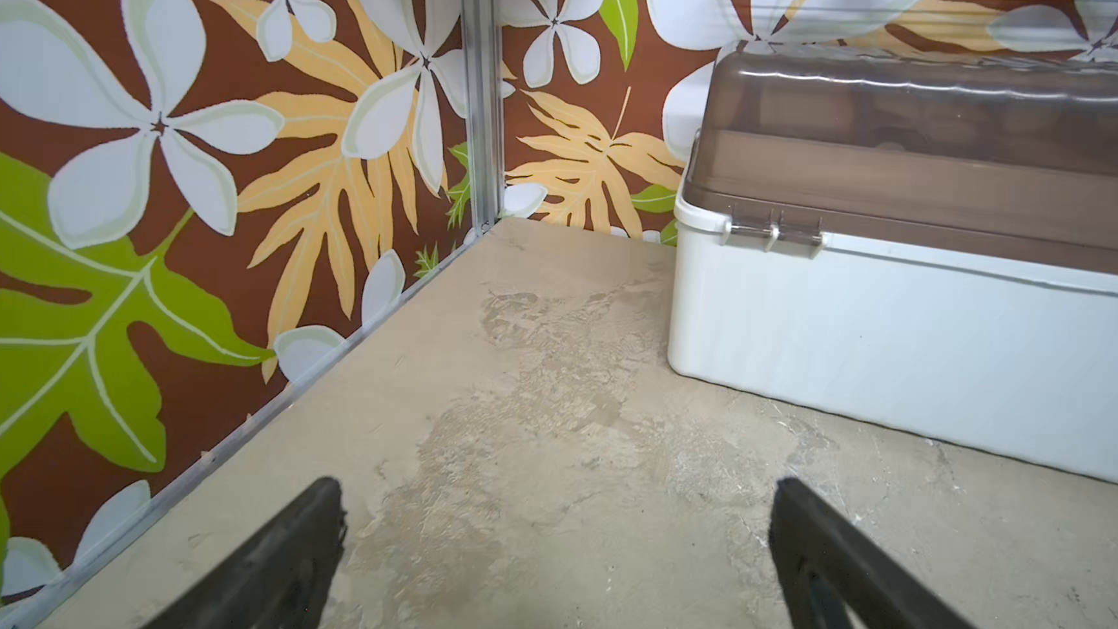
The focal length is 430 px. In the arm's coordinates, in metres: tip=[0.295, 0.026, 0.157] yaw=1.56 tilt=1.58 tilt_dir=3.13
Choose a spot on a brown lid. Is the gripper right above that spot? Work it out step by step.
Brown lid: at (1018, 159)
Spot straight below the gripper: below the picture
Gap right in the picture: about 0.233 m
Gap up in the picture: about 0.149 m
Picture right, in the arm's axes = (cos(yaw), sin(yaw)) = (cos(1.56), sin(1.56)) = (0.011, 1.000)
Picture up, in the arm's axes = (-sin(yaw), cos(yaw)) = (-1.000, 0.011)
Move = gap right * picture right + gap up * picture up = 0.233 * (0.011, 1.000) + 0.149 * (-1.000, 0.011) = (-0.146, 0.235) m
New position = tip + move = (0.295, 0.026) + (-0.146, 0.235) = (0.149, 0.261) m
Distance to move = sqrt((-0.146)^2 + 0.235^2) = 0.277 m
Lined up (within 0.02 m)? 0.277 >= 0.02, so no
